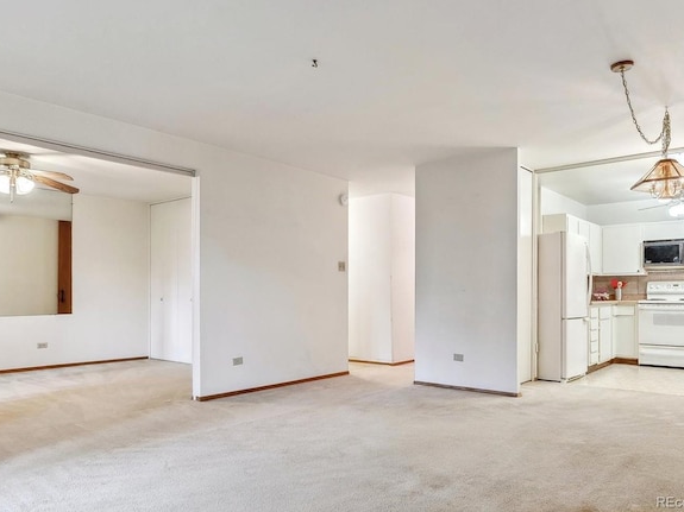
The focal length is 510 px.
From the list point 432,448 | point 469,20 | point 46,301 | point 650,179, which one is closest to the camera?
point 469,20

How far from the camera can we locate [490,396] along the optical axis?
4.92m

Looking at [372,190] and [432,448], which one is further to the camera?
[372,190]

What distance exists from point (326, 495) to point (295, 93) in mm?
2578

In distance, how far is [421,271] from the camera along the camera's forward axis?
222 inches

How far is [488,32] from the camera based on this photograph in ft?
8.91

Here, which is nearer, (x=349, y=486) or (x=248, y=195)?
(x=349, y=486)

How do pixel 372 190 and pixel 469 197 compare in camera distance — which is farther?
pixel 372 190

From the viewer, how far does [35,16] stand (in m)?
2.59

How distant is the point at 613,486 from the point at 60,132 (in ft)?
14.1

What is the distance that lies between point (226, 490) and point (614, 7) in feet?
10.1

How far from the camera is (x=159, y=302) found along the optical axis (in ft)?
25.8

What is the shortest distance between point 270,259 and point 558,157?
320 centimetres

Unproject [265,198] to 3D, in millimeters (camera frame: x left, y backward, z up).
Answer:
(810, -5480, 609)

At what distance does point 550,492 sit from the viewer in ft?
8.47

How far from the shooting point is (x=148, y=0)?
95.8 inches

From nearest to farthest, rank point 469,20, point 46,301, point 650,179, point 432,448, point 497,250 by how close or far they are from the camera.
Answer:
1. point 469,20
2. point 432,448
3. point 650,179
4. point 497,250
5. point 46,301

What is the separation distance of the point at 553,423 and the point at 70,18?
4080 mm

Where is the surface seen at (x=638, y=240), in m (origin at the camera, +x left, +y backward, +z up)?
(-4.25, -7.28, 0.22)

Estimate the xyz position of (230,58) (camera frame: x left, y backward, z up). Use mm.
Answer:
(666, -3071, 1178)

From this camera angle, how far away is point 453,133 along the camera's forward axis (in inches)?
179

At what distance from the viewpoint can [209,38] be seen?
282 centimetres

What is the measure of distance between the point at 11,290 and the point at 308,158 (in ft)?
14.4
